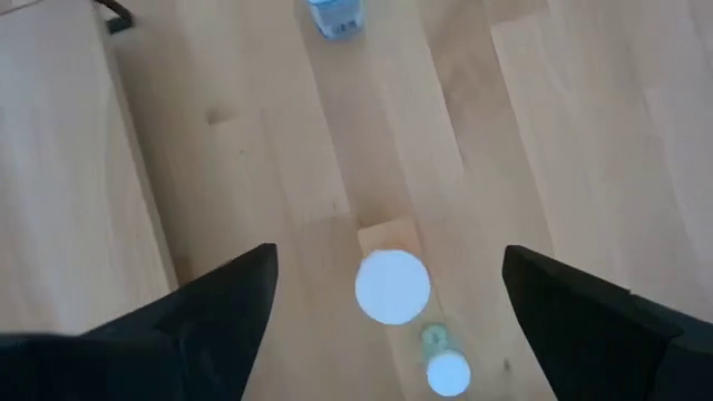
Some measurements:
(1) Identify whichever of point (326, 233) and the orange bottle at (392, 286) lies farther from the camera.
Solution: Point (326, 233)
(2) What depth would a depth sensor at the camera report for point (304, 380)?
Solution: 293 mm
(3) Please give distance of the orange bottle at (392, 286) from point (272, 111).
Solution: 170 mm
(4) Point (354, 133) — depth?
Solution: 288 mm
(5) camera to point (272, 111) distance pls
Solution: 294 mm
